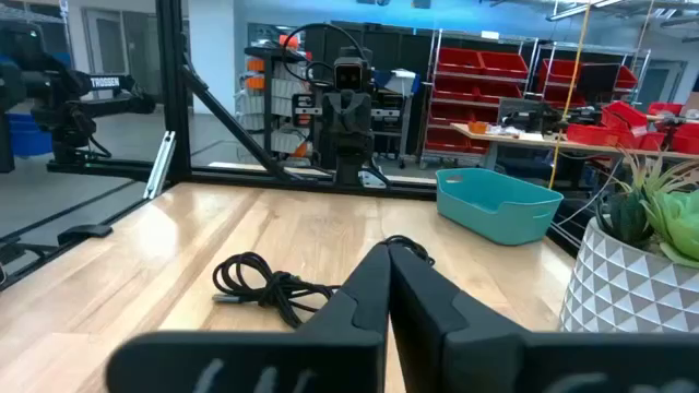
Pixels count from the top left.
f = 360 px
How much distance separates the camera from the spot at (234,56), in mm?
About 4407 millimeters
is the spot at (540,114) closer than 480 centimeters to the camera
Yes
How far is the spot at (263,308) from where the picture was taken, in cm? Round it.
About 36 centimeters
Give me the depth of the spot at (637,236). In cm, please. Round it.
About 30 centimeters
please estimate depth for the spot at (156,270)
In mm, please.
About 414 millimeters
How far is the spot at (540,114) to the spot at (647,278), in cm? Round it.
About 269 centimeters
